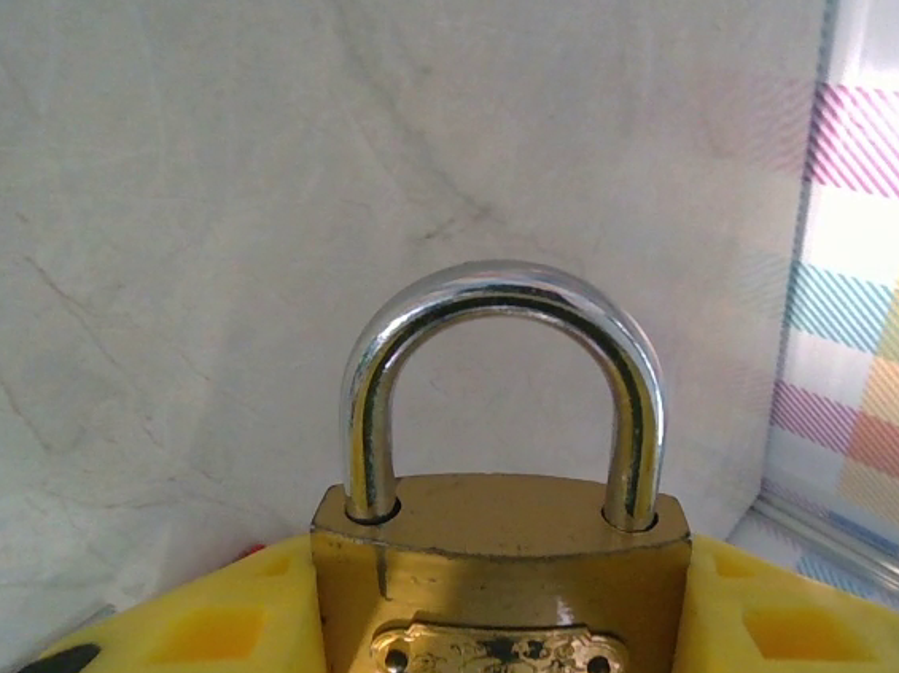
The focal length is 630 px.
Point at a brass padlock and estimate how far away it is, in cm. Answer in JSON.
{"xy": [486, 595], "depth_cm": 7.5}
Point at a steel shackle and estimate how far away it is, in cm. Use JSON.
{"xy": [482, 288], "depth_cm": 7.4}
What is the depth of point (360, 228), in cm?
21.5
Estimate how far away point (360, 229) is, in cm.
21.5
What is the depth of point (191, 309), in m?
0.18
